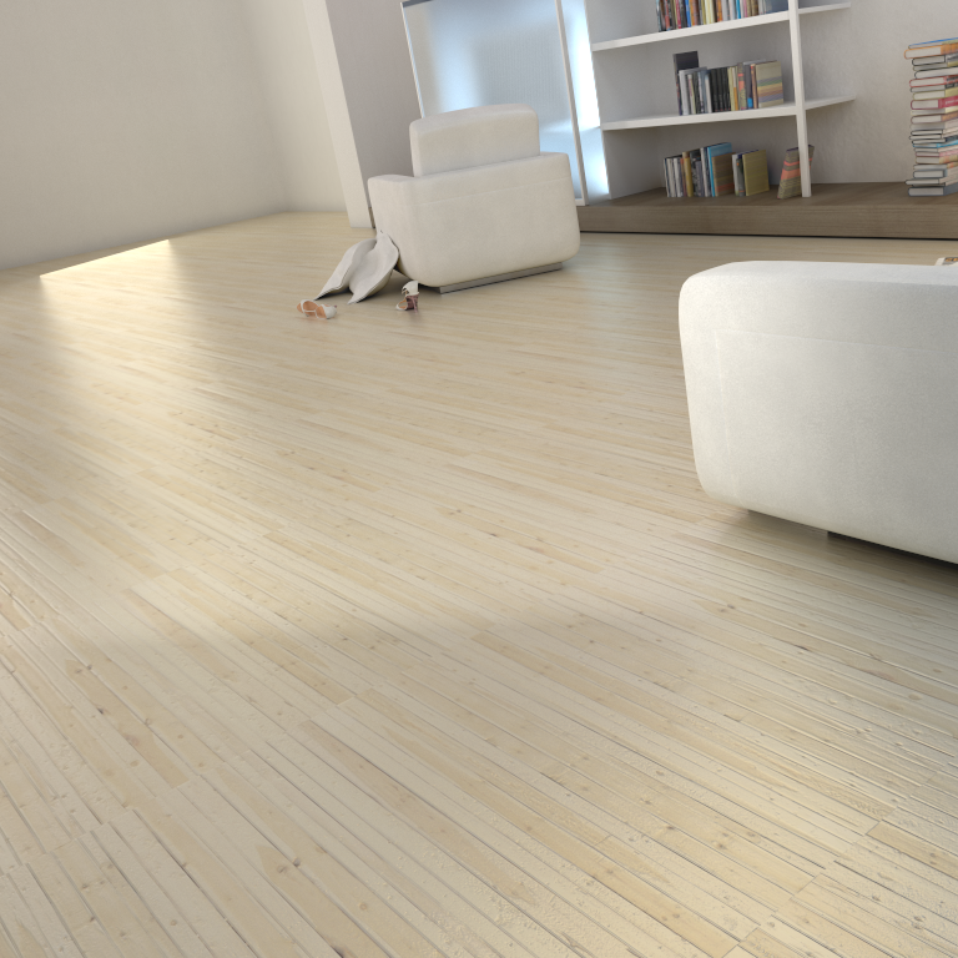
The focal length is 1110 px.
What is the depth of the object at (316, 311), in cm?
550.7
